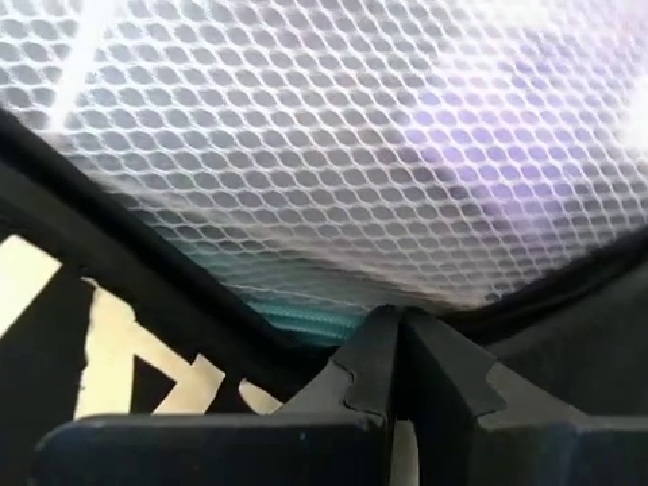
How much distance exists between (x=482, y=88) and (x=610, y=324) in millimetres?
81

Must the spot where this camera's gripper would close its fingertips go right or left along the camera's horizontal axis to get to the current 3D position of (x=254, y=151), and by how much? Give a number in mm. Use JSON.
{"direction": "left", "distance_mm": 34}

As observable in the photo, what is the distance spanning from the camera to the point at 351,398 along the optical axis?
60 millimetres

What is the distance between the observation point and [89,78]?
95 mm

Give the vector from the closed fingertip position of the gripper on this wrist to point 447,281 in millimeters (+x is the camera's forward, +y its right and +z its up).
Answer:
(11, 16, 9)

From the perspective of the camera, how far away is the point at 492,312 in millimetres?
120

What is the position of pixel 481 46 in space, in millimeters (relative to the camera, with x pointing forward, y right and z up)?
(103, 38, 47)

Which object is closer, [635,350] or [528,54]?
[528,54]

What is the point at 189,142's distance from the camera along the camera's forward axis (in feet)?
0.331

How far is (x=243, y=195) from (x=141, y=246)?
0.026 metres

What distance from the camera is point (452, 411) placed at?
2.53 inches

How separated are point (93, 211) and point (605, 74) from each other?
0.132 metres

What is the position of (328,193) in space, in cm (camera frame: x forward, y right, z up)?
(10.7, 0.1, 1.2)

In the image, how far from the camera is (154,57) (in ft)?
0.316

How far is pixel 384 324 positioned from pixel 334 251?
0.096 ft

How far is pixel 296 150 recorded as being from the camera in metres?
0.104

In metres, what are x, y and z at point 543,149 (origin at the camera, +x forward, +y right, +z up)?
(0.112, 0.058, 0.025)

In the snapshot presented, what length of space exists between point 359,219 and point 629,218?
0.082m

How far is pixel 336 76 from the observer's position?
0.101 meters

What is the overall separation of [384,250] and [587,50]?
0.074m

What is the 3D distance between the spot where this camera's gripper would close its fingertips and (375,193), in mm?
33

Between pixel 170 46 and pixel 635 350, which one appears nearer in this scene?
pixel 170 46

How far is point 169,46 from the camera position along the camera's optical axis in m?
0.096
